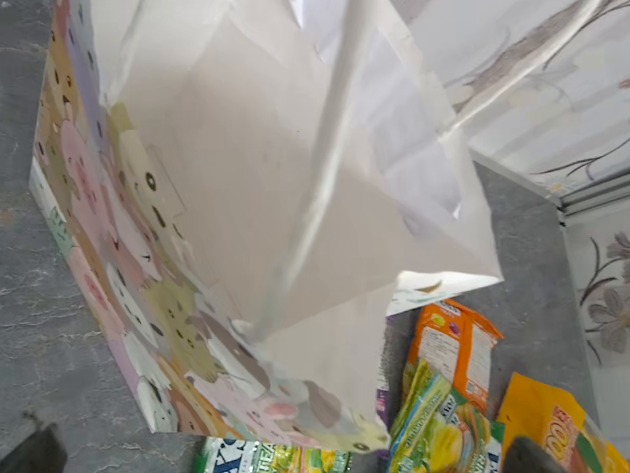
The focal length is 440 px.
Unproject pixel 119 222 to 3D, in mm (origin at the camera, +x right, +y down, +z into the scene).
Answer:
(-83, -6, 182)

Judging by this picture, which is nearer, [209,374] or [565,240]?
[209,374]

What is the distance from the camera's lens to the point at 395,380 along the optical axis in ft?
1.67

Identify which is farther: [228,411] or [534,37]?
[534,37]

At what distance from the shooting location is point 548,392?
595mm

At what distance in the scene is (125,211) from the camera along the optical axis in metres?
0.17

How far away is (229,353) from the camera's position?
0.17 metres

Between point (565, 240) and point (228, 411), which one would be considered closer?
point (228, 411)

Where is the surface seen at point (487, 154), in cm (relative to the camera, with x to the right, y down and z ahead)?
(30.0, -13.8, 79.9)

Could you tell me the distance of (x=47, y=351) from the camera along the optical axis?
318mm

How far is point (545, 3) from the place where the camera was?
52.9 cm

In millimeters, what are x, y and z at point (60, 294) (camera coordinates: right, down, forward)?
(-198, 42, 331)

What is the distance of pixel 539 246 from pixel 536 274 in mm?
54

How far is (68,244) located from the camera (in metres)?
0.31

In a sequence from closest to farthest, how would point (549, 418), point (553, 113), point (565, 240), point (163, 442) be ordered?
point (163, 442), point (549, 418), point (553, 113), point (565, 240)

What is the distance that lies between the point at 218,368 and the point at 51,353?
21.0cm

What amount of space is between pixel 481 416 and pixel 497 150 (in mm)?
444

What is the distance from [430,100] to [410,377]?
13.40 inches

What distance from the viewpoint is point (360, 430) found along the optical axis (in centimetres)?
14.5

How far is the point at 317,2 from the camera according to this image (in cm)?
23.3

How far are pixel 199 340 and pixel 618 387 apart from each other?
33.39 inches

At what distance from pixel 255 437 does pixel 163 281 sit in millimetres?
88

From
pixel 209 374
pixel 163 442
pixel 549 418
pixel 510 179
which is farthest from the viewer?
pixel 510 179
